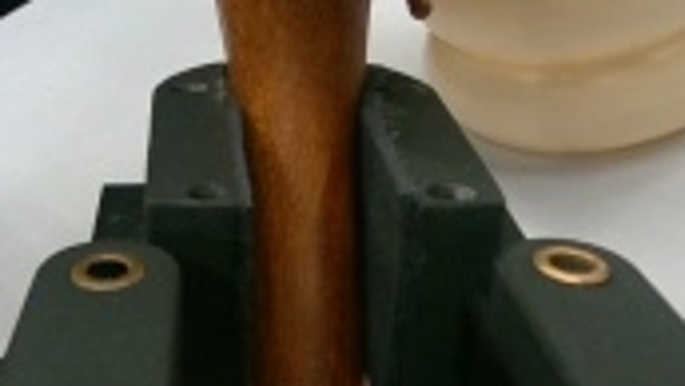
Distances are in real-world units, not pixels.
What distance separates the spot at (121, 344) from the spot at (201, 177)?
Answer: Roughly 1.9 centimeters
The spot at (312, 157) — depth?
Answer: Roughly 8.7 centimeters
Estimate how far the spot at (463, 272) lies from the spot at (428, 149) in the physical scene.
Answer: Roughly 1.3 centimeters
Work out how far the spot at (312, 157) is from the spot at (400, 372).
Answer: Roughly 2.2 centimeters
